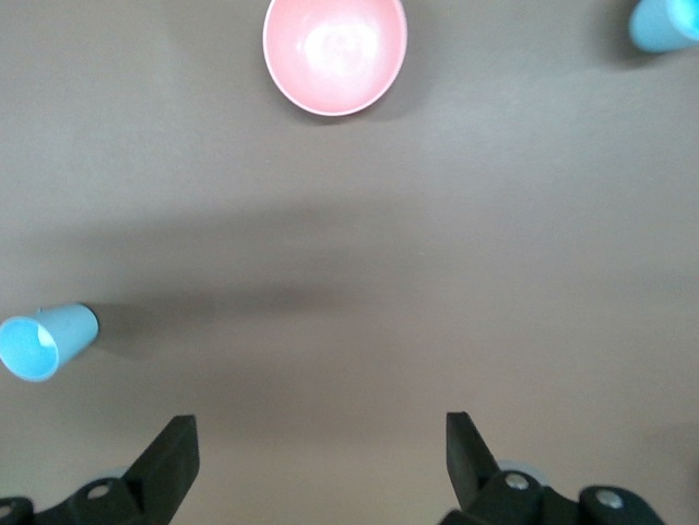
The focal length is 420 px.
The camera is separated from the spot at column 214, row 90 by 46.5 cm.
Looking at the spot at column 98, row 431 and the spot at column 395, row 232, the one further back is the spot at column 98, row 431.
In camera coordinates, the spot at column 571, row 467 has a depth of 52.5 cm.
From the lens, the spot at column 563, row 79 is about 42.0 cm away.
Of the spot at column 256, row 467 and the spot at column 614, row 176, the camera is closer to the spot at column 614, row 176.
